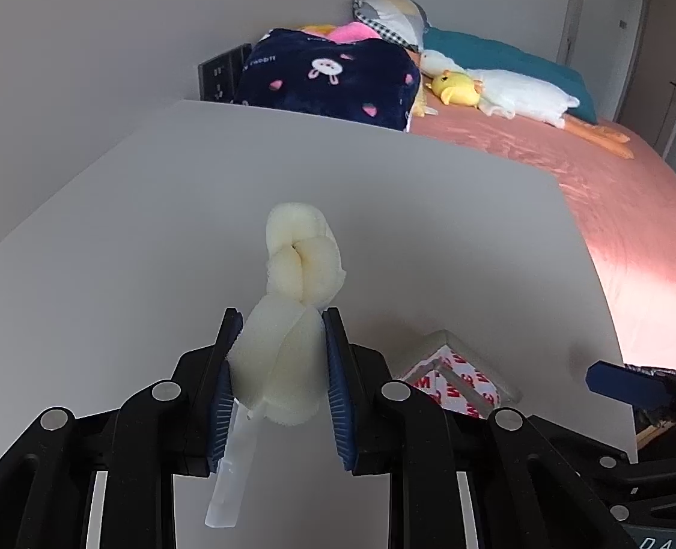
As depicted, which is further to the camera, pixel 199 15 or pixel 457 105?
pixel 457 105

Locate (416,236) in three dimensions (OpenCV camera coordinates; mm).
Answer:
(59, -27, 272)

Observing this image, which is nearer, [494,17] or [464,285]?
[464,285]

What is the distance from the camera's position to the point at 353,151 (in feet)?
1.16

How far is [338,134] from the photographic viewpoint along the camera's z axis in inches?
14.85

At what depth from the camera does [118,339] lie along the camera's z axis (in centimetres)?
17.9

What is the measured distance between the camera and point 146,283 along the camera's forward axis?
20.9 centimetres

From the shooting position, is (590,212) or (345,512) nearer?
(345,512)

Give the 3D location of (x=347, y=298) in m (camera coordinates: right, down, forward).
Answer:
(0.006, 0.015, 0.224)

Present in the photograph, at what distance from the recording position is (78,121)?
0.26 metres

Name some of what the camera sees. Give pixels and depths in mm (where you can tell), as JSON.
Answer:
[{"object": "yellow duck plush", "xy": [453, 87], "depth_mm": 1264}, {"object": "thin translucent strip", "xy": [229, 475]}, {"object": "salmon-pink cover", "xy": [642, 229]}]

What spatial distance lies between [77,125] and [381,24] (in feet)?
5.32

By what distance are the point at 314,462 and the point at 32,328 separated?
0.598 feet

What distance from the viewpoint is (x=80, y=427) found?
0.06 m

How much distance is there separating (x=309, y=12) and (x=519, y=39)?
230.7 cm

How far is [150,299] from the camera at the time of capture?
20.1 cm

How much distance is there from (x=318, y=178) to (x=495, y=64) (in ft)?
5.28

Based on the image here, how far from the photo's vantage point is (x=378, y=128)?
0.40 metres
